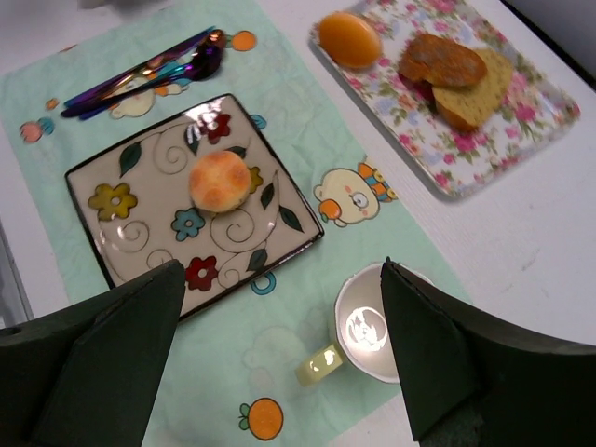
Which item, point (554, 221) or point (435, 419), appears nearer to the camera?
point (435, 419)

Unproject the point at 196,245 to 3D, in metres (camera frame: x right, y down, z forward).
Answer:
(-0.107, 0.017, 0.382)

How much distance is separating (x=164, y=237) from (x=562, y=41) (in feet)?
1.922

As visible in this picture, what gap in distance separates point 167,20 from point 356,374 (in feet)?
1.666

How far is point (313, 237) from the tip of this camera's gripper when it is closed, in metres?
0.228

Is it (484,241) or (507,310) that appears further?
(484,241)

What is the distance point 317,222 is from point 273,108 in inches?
6.44

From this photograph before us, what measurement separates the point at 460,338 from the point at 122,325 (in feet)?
0.270

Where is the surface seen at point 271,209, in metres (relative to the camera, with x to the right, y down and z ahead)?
(-0.029, -0.020, 0.392)

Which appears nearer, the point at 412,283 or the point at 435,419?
the point at 435,419

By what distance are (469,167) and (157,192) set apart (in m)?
0.355

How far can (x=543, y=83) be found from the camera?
45.1 centimetres

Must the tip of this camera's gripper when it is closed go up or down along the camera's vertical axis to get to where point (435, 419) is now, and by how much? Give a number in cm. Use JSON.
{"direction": "down", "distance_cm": 3.4}

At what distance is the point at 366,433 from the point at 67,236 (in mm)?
367

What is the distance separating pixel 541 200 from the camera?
409 millimetres

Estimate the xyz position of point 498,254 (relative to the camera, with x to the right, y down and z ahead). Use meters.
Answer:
(0.215, 0.028, 0.389)

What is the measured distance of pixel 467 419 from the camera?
3.11 inches

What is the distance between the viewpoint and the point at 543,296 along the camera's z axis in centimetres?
37.4

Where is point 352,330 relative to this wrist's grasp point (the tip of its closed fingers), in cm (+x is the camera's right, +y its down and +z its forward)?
(5.8, 8.1, 20.1)

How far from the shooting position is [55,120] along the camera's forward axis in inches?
17.37

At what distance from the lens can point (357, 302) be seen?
13.56 inches

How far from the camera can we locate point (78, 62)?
1.543ft

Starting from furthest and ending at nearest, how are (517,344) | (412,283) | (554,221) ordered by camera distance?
1. (554,221)
2. (412,283)
3. (517,344)

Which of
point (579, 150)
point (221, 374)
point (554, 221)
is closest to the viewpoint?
point (221, 374)

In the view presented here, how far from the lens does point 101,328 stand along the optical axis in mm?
82

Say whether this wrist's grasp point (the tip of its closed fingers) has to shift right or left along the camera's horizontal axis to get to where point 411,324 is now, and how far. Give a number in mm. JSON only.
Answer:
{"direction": "right", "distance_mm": 42}

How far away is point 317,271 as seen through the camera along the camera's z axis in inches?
15.01
